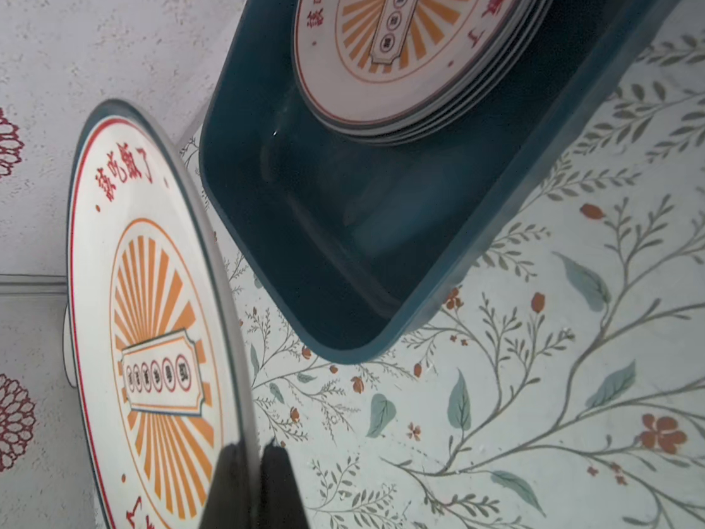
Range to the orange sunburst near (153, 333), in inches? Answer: Approximately 5.6 in.
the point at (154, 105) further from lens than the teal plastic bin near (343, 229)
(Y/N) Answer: Y.
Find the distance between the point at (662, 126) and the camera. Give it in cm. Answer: Approximately 22.8 cm.
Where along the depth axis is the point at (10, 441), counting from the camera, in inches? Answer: Approximately 26.3 in.
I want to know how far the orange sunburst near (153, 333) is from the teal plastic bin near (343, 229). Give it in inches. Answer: Approximately 8.3 in.
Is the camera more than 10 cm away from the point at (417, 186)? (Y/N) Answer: Y.
